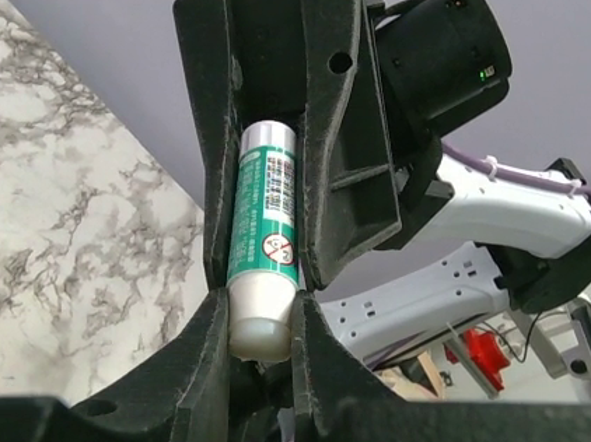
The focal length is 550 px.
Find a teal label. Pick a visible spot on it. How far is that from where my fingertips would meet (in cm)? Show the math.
Where the fingertips would meet: at (264, 304), depth ≈ 14.9 cm
Teal label: at (263, 235), depth ≈ 14.5 cm
Ahead = object depth - fingertip depth = 14.5 - 14.9 = -0.4 cm
Right of the fingertips ≈ 0.0 cm
Down from the fingertips ≈ -1.9 cm
Total distance = √(ahead² + right² + down²) = √((-0.4)² + 0.0² + (-1.9)²) = 1.9 cm
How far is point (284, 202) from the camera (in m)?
0.156
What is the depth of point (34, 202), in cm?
56.6
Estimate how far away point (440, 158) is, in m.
0.330
